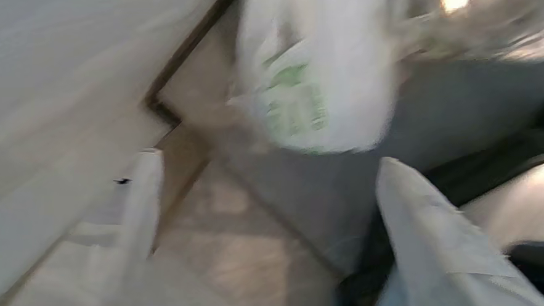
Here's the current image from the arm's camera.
In the real scene, pixel <239, 201> and the bag at pixel <312, 63> are separated by 36.7 centimeters, point to point.
The z-distance from the camera to the bag at pixel <312, 63> is 46.0 centimeters.
Pixel <541, 215> lies at a distance from pixel <178, 99> of about 53.1 centimeters.
The distance from the camera to pixel <541, 215> is 41.5 centimeters.
The camera is separated from pixel <101, 66> by 34.6 centimeters.
